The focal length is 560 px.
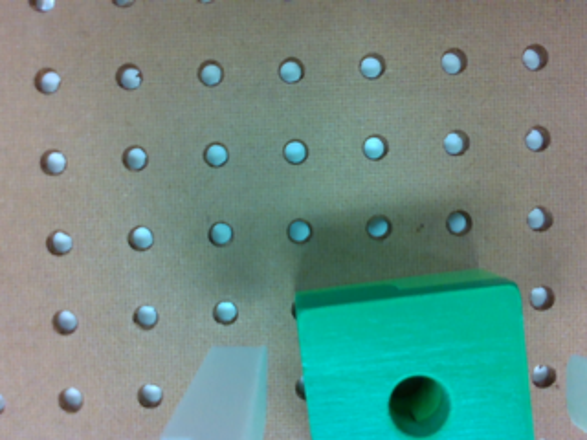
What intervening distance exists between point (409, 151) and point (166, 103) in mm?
78

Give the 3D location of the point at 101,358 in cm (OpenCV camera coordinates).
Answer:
(-6.1, 4.4, 18.0)

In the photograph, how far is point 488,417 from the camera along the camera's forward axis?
151mm

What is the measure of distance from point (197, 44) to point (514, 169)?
0.107 metres

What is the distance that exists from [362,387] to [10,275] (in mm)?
114

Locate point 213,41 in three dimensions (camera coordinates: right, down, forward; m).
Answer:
(-0.025, -0.055, 0.175)

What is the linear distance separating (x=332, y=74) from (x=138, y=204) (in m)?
0.073

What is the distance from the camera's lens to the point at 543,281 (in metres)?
0.180

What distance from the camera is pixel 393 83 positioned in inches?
6.95

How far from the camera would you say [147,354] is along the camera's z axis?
18.0 cm

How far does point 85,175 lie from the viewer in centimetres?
17.7

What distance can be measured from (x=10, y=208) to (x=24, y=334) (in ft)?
0.132

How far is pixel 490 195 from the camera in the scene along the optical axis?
0.179 m

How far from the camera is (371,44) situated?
0.577 feet

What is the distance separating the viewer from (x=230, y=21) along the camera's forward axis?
175 millimetres

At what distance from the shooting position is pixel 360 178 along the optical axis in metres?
0.178

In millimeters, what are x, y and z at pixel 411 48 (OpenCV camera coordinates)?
(36, -53, 176)

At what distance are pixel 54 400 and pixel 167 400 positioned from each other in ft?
0.118
